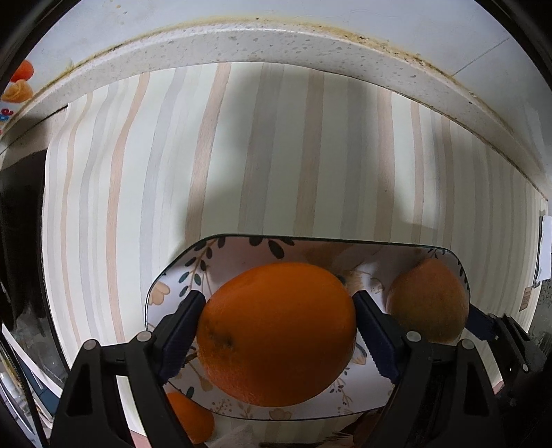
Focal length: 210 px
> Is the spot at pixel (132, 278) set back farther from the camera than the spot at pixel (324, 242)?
yes
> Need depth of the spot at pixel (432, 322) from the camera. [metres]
approx. 0.091 meters
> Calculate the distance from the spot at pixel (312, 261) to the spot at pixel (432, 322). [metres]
approx. 0.088 meters
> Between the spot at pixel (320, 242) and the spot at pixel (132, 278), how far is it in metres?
approx. 0.152 meters
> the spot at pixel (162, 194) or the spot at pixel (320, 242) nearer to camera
the spot at pixel (320, 242)
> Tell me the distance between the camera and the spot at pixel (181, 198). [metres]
approx. 0.146 meters
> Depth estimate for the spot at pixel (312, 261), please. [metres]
approx. 0.131 meters
